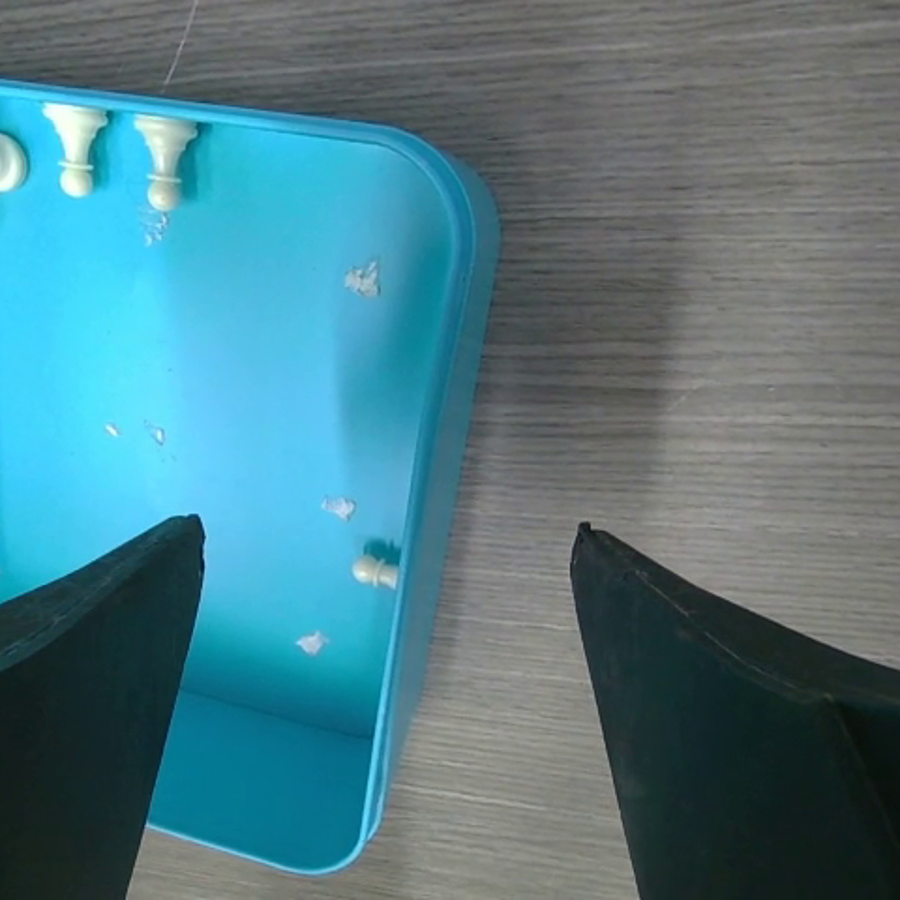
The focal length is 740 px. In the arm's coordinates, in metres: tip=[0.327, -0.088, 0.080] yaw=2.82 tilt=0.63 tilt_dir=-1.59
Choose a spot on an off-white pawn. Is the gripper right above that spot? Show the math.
Off-white pawn: pixel (372, 572)
Where the gripper would land: (391, 527)
Offset right in the picture ≈ -0.018 m
Offset up in the picture ≈ -0.035 m
Picture right, in the arm's axes = (cos(yaw), sin(yaw)) = (cos(2.82), sin(2.82)) = (-0.949, 0.316)
Picture up, in the arm's axes = (-sin(yaw), cos(yaw)) = (-0.316, -0.949)
Move = offset right × picture right + offset up × picture up = -0.018 × (-0.949, 0.316) + (-0.035) × (-0.316, -0.949) = (0.028, 0.028) m
New position = tip + move = (0.327, -0.088) + (0.028, 0.028) = (0.355, -0.060) m
Length of the move = √(0.028² + 0.028²) = 0.040 m
Lined up (within 0.02 m)? 0.040 ≥ 0.02, so no
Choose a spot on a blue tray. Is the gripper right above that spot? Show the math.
Blue tray: pixel (252, 357)
Where the gripper would land: (391, 527)
Offset right in the picture ≈ -0.055 m
Offset up in the picture ≈ 0.026 m
Picture right, in the arm's axes = (cos(yaw), sin(yaw)) = (cos(2.82), sin(2.82)) = (-0.949, 0.316)
Picture up, in the arm's axes = (-sin(yaw), cos(yaw)) = (-0.316, -0.949)
Move = offset right × picture right + offset up × picture up = -0.055 × (-0.949, 0.316) + 0.026 × (-0.316, -0.949) = (0.044, -0.042) m
New position = tip + move = (0.327, -0.088) + (0.044, -0.042) = (0.371, -0.130) m
Length of the move = √(0.044² + (-0.042)²) = 0.061 m
Lined up (within 0.02 m)? 0.061 ≥ 0.02, so no
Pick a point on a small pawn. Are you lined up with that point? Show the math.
Small pawn: pixel (167, 135)
Where the gripper would land: (391, 527)
Offset right in the picture ≈ -0.069 m
Offset up in the picture ≈ 0.084 m
Picture right, in the arm's axes = (cos(yaw), sin(yaw)) = (cos(2.82), sin(2.82)) = (-0.949, 0.316)
Picture up, in the arm's axes = (-sin(yaw), cos(yaw)) = (-0.316, -0.949)
Move = offset right × picture right + offset up × picture up = -0.069 × (-0.949, 0.316) + 0.084 × (-0.316, -0.949) = (0.039, -0.102) m
New position = tip + move = (0.327, -0.088) + (0.039, -0.102) = (0.366, -0.190) m
Length of the move = √(0.039² + (-0.102)²) = 0.109 m
Lined up (within 0.02 m)? 0.109 ≥ 0.02, so no
